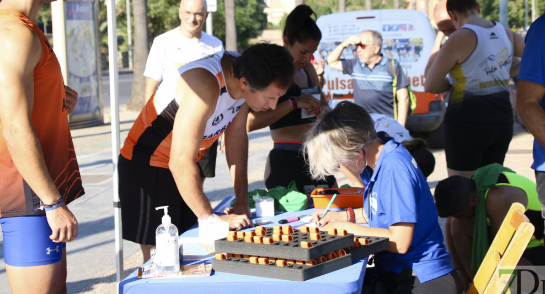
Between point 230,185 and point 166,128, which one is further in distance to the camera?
point 230,185

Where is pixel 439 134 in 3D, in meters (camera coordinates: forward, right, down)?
(8.14, 2.56, -0.20)

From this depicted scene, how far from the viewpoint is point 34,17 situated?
2088mm

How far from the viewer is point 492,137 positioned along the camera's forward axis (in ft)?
11.5

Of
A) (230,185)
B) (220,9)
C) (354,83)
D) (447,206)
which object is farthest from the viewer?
(220,9)

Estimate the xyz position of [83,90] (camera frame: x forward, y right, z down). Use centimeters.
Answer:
(1112, -391, -117)

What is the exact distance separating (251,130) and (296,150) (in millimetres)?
378

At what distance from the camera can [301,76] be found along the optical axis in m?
3.65

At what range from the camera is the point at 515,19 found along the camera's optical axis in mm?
50026

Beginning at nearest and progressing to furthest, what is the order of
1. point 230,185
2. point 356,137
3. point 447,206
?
point 356,137, point 447,206, point 230,185

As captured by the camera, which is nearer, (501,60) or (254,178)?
(501,60)

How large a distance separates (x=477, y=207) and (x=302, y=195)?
96cm

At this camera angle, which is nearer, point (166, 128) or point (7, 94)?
point (7, 94)

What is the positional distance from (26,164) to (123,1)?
43.5m

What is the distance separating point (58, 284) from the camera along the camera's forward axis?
2.16 meters

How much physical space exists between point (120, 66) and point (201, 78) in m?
51.1

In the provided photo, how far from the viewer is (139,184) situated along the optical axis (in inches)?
103

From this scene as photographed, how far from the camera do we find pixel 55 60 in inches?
82.9

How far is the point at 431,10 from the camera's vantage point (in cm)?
5489

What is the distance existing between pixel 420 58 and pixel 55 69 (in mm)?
5812

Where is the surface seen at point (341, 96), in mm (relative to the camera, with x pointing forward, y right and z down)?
(7082, 922, -679)

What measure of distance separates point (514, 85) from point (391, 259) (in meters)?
11.3

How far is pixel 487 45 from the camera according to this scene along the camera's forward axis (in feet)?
11.4
